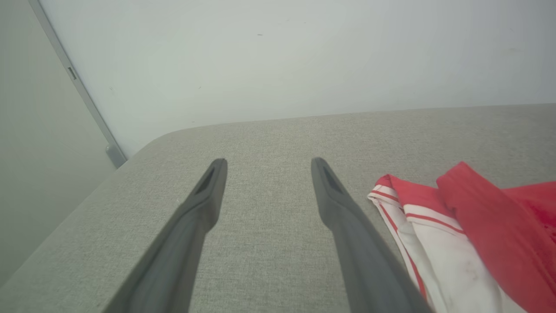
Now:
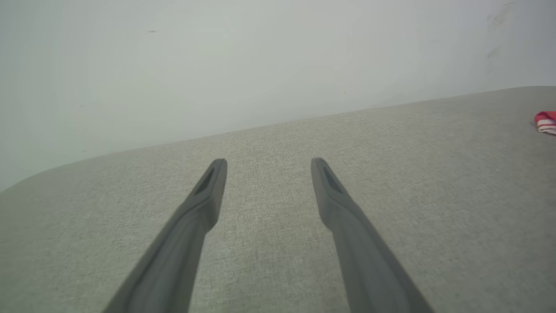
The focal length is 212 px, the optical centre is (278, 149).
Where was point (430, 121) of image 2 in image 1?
[490, 120]
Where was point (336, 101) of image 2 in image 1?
[405, 99]
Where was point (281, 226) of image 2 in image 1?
[363, 170]
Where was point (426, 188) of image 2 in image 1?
[472, 162]
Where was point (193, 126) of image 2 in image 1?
[277, 110]
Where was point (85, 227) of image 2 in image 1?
[233, 159]
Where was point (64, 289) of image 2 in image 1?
[234, 186]
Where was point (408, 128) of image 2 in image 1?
[469, 123]
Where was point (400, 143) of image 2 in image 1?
[458, 133]
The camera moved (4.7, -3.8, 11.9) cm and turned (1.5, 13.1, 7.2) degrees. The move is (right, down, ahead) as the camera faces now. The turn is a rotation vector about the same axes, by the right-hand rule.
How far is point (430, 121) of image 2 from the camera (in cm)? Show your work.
Match in image 1: (490, 120)
Lens distortion: too large to triangulate
Depth by eye ≈ 29.9 cm
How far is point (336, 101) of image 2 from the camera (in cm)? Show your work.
Match in image 1: (405, 99)
Lens distortion: small
Corrected for the turn = (405, 99) rotated by (-1.5, -13.1, -7.2) degrees = (340, 98)
Shift in x = 340 - 336 = 4 px, too small to triangulate
Depth by eye ≈ 56.1 cm
